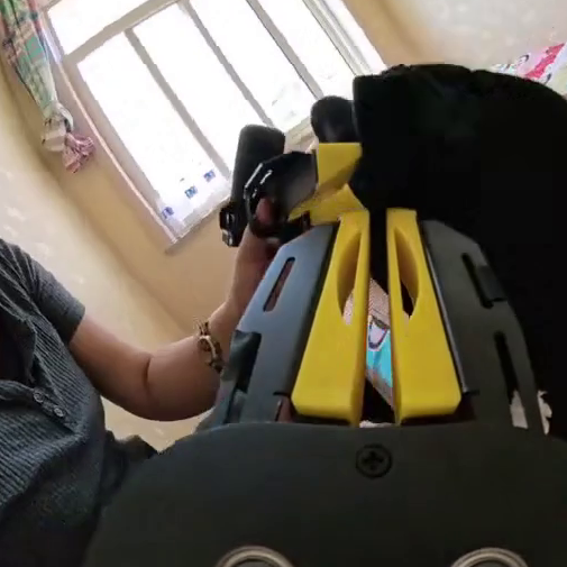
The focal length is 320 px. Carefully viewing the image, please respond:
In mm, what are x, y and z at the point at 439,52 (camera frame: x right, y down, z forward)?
(885, -1394, 1419)

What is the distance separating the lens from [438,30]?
1304 mm

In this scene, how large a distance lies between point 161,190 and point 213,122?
48.7 cm

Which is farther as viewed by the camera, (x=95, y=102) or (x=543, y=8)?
(x=95, y=102)

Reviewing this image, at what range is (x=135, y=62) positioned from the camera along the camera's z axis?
158.0 cm

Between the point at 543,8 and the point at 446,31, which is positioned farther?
the point at 446,31

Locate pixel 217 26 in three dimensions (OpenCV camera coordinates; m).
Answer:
(-0.528, -1.547, 1.597)

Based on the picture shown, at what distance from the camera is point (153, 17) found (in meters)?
1.52

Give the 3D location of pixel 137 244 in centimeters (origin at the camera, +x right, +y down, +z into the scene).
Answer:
(-80.9, -18.2, 170.1)

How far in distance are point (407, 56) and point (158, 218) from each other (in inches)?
71.32

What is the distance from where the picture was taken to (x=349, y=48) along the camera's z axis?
1.68 m

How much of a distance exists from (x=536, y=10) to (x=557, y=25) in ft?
0.42

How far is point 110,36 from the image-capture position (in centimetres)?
149.4

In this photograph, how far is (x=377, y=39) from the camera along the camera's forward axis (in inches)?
60.75

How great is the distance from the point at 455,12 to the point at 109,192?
2145 millimetres

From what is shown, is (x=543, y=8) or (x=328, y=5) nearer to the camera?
(x=543, y=8)

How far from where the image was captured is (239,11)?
158.8 cm

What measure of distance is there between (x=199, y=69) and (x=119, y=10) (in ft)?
2.43

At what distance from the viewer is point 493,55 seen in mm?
1130

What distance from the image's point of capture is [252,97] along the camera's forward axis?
169.6cm

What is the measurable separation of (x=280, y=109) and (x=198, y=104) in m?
0.50
